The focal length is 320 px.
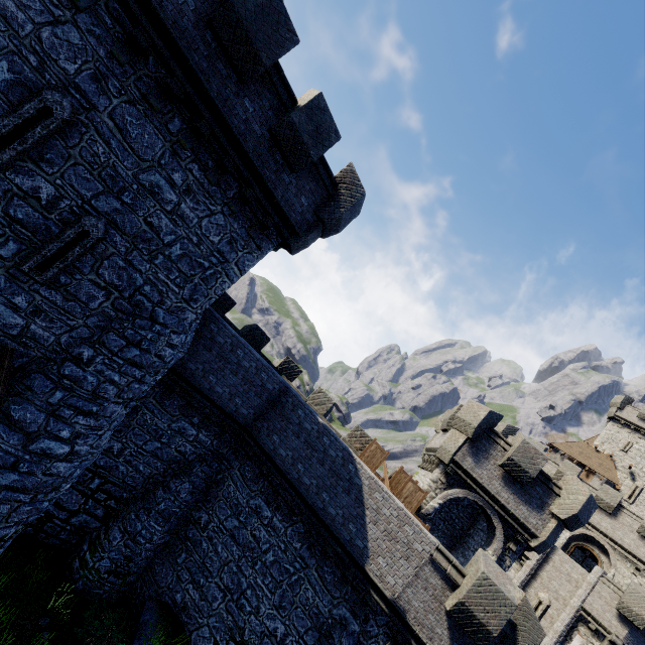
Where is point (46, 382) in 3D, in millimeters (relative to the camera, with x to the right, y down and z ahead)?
(-7352, 1599, 8602)

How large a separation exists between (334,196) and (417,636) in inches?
603

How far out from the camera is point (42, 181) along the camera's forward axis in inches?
290

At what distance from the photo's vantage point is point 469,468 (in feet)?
53.5

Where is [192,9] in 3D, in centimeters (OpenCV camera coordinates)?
(-293, -708, 730)

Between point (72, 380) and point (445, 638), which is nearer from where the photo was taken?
point (72, 380)

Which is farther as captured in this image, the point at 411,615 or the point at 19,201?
the point at 411,615

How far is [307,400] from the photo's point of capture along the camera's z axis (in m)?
18.3

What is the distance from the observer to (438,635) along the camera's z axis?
11.0 metres

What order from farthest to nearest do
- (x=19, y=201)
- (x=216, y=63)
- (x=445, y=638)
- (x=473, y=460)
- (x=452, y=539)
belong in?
(x=452, y=539) > (x=473, y=460) > (x=445, y=638) > (x=216, y=63) > (x=19, y=201)

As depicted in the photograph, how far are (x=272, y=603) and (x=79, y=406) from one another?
1026 centimetres

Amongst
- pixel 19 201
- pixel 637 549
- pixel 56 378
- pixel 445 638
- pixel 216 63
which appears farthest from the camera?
pixel 637 549

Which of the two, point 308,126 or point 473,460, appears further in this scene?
point 473,460

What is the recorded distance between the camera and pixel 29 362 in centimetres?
852

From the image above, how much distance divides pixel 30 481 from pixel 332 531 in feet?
32.2

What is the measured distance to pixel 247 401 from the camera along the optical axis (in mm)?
13984

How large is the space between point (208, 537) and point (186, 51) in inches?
646

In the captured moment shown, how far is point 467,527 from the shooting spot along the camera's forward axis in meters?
19.1

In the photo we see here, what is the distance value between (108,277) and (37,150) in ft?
10.1

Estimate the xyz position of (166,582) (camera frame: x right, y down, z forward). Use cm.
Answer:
(-628, 1047, 1302)

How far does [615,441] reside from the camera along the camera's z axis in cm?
3922

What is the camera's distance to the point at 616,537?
25.7 m

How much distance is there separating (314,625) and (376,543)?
3.68 metres
